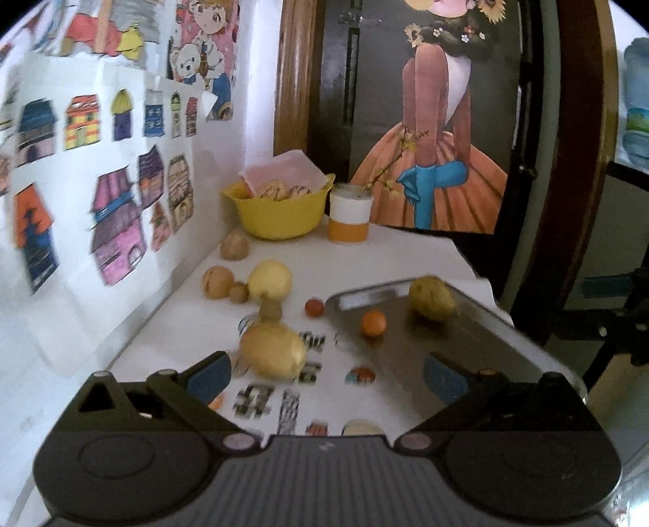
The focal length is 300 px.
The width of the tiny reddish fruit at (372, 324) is 2.9 cm.
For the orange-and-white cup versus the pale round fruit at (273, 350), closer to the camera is the pale round fruit.
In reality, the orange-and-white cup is 7.5 cm wide.
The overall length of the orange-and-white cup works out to 11.1 cm.
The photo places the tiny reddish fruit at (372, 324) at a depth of 32.8 cm.
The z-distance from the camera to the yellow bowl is 51.2 cm.
